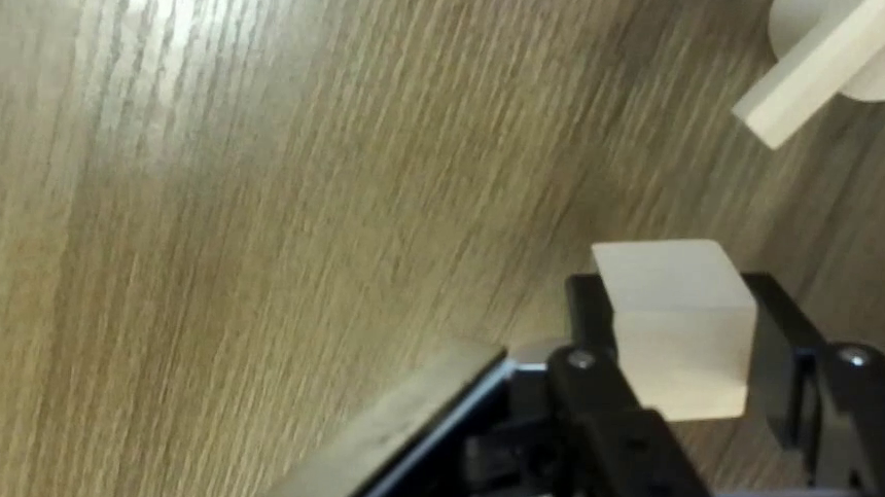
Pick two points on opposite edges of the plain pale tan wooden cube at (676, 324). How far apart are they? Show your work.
Real span ~ 4.2 cm
Edges: (672, 240), (681, 421)
Span in pixels = sqrt((681 - 672)**2 + (421 - 240)**2) = 181 px
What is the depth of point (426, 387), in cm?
11.7
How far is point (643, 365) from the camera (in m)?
0.155
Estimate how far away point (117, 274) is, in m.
0.201
